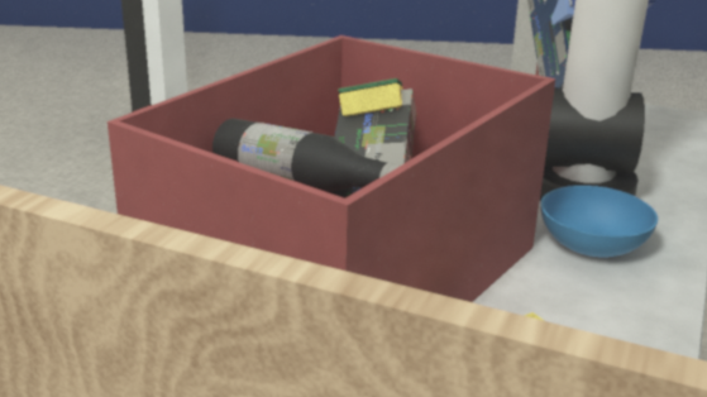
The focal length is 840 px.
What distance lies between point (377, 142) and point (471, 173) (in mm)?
122

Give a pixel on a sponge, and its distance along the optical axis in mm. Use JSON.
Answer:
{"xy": [371, 96], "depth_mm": 955}

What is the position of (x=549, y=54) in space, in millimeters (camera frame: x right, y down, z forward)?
(335, -247, 1479)

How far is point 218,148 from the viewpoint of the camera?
921mm

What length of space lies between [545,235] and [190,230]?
0.49 metres

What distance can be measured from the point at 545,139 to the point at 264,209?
406 millimetres

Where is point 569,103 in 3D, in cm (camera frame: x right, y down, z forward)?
(28.2, -12.6, 113.3)

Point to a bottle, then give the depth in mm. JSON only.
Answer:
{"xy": [297, 156], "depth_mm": 857}

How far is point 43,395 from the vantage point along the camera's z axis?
0.53m

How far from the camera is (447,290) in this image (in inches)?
35.00

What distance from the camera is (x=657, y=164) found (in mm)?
1307

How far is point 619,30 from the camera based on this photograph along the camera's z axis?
1.06m

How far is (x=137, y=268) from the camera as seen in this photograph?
17.67 inches

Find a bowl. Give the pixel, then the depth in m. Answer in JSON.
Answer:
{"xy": [597, 218], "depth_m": 1.117}

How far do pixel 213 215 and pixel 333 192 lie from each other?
152 mm

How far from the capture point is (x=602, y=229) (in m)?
1.11

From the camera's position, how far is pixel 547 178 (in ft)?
3.84
